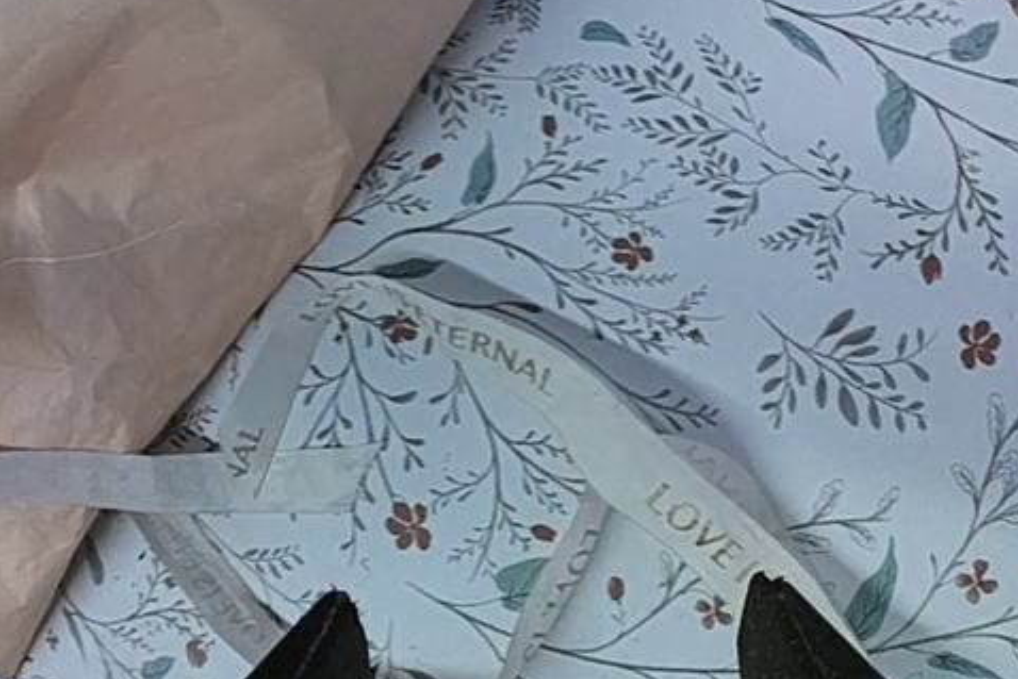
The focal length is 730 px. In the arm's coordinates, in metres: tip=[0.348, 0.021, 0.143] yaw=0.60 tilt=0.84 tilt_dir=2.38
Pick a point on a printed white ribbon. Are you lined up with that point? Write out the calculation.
Printed white ribbon: pixel (639, 479)
Going straight down, the gripper lands at: (654, 565)
Error right in the image ≈ -0.002 m
Error up in the image ≈ 0.028 m
Image right, in the arm's axes = (cos(yaw), sin(yaw)) = (cos(0.60), sin(0.60)) = (0.825, 0.565)
Image up, in the arm's axes = (-sin(yaw), cos(yaw)) = (-0.565, 0.825)
Move = error right × image right + error up × image up = -0.002 × (0.825, 0.565) + 0.028 × (-0.565, 0.825) = (-0.017, 0.022) m
New position = tip + move = (0.348, 0.021) + (-0.017, 0.022) = (0.331, 0.043) m
Distance to move = √((-0.017)² + 0.022²) = 0.028 m
Lined up (within 0.02 m)? 0.028 ≥ 0.02, so no
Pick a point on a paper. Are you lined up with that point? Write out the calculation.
Paper: pixel (148, 81)
Going straight down, the gripper lands at: (654, 565)
Error right in the image ≈ -0.146 m
Error up in the image ≈ 0.151 m
Image right, in the arm's axes = (cos(yaw), sin(yaw)) = (cos(0.60), sin(0.60)) = (0.825, 0.565)
Image up, in the arm's axes = (-sin(yaw), cos(yaw)) = (-0.565, 0.825)
Move = error right × image right + error up × image up = -0.146 × (0.825, 0.565) + 0.151 × (-0.565, 0.825) = (-0.206, 0.042) m
New position = tip + move = (0.348, 0.021) + (-0.206, 0.042) = (0.142, 0.063) m
Distance to move = √((-0.206)² + 0.042²) = 0.210 m
Lined up (within 0.02 m)? 0.210 ≥ 0.02, so no
